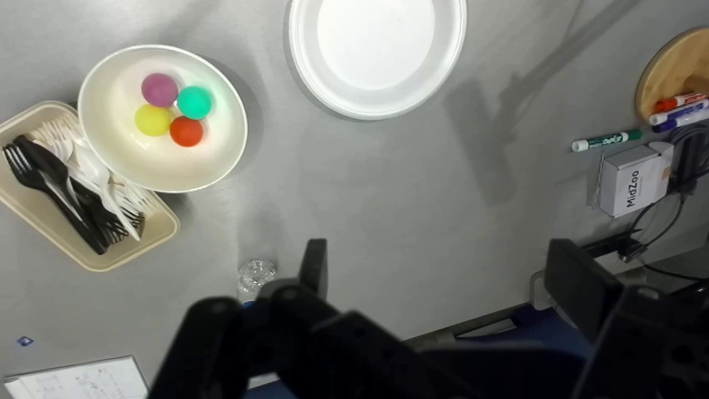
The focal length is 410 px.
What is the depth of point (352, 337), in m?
0.090
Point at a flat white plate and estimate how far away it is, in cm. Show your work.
Position in the image: (376, 44)
Edge pixels: (290, 60), (457, 60)
Size in the image = 457 - 290 = 167 px
Physical size ≈ 21.9 cm
Depth = focal length · physical size / size in the image = 410 · 21.9 / 167 = 53.8 cm
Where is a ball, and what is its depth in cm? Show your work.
Position in the image: (159, 90)
Edge pixels: (151, 105), (166, 75)
Size in the image = √((166 - 151)² + (105 - 75)²) = 34 px
Physical size ≈ 3.9 cm
Depth = focal length · physical size / size in the image = 410 · 3.9 / 34 = 47.0 cm
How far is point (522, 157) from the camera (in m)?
0.667
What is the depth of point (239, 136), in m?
0.498
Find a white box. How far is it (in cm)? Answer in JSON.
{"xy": [635, 180], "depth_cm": 68.6}
